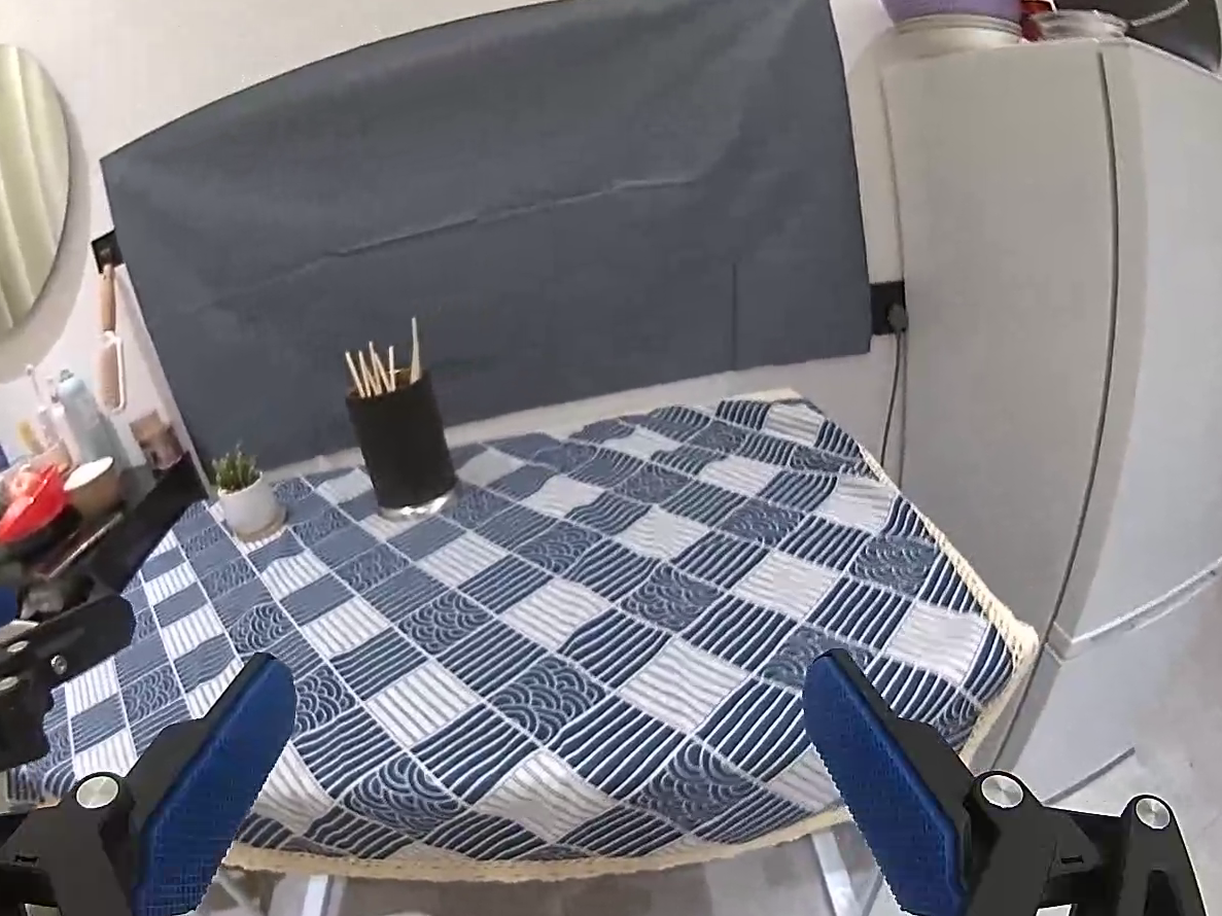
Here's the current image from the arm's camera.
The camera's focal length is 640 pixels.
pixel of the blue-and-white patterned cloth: column 595, row 610
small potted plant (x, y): column 247, row 489
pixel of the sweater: not in this picture
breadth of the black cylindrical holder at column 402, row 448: 102 millimeters
